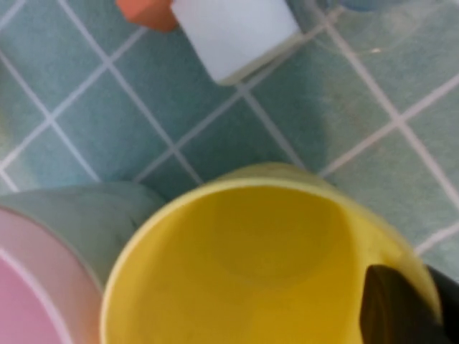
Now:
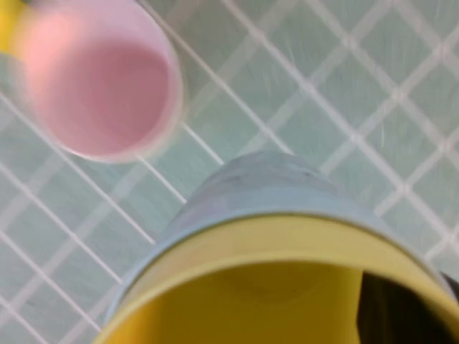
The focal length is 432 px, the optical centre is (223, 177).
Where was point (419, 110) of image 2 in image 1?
out of view
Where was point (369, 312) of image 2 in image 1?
on the gripper
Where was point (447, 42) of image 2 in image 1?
out of view
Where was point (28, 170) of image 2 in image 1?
out of view
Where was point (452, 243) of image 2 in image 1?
out of view
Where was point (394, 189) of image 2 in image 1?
out of view
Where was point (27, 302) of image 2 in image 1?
out of view
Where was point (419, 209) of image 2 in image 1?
out of view
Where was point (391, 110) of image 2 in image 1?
out of view
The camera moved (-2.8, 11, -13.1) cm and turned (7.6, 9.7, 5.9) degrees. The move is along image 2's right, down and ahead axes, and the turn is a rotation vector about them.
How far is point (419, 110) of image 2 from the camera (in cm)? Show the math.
In image 1: out of view, so can't triangulate
Estimated depth ≈ 32.8 cm
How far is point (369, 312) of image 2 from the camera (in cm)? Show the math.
In image 1: it moves with the camera, so can't triangulate
Estimated depth ≈ 10.6 cm
